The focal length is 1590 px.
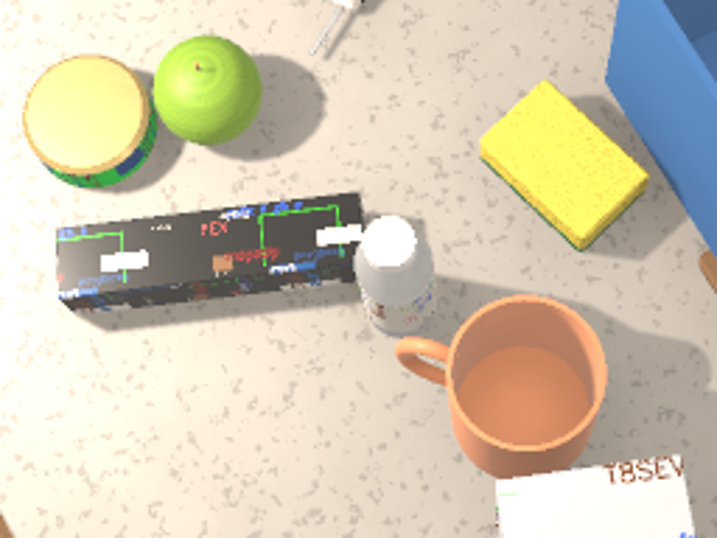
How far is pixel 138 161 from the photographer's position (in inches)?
41.78

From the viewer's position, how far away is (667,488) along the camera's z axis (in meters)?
0.817

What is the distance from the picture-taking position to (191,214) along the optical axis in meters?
1.017

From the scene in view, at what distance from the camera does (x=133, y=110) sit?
3.440 feet

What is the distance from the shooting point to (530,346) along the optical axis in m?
1.011
